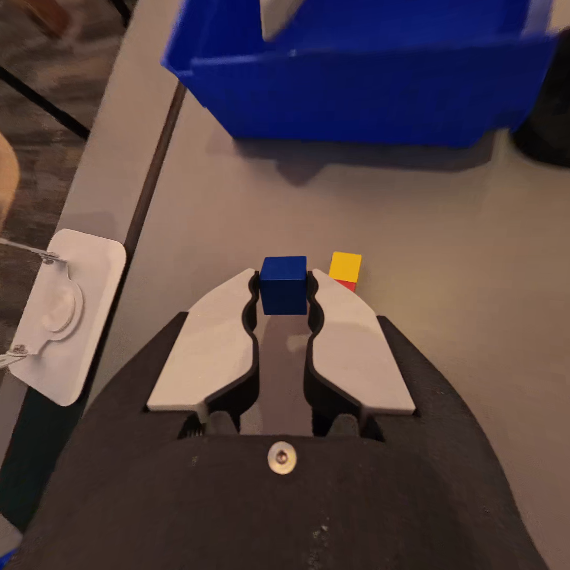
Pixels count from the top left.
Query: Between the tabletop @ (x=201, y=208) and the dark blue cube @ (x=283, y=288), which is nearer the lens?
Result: I'd say the dark blue cube.
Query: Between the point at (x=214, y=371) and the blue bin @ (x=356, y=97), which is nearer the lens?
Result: I'd say the point at (x=214, y=371).
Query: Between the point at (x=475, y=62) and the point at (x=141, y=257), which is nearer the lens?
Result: I'd say the point at (x=475, y=62).
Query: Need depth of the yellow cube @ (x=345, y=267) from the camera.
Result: 21.6 cm from the camera.
